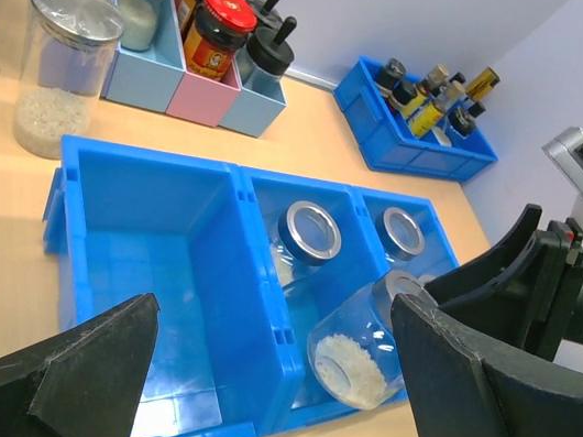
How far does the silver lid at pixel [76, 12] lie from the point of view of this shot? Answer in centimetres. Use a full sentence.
The range from the camera to the silver lid at pixel [76, 12] is 32.5 cm.
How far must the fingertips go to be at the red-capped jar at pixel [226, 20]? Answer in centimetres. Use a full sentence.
Right now, the red-capped jar at pixel [226, 20] is 43.0 cm from the gripper tips.
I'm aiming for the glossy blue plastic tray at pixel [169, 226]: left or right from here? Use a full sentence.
Relative to the end effector, the glossy blue plastic tray at pixel [169, 226] falls on the left.
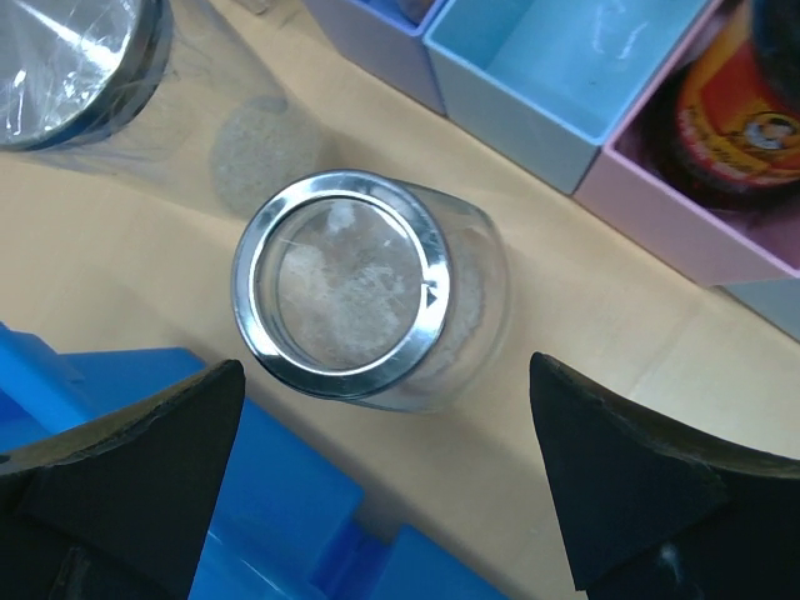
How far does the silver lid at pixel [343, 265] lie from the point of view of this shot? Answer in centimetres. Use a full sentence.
The range from the camera to the silver lid at pixel [343, 265] is 14.6 cm.
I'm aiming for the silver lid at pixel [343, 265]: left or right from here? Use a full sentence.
Relative to the end effector, the silver lid at pixel [343, 265] falls on the left.
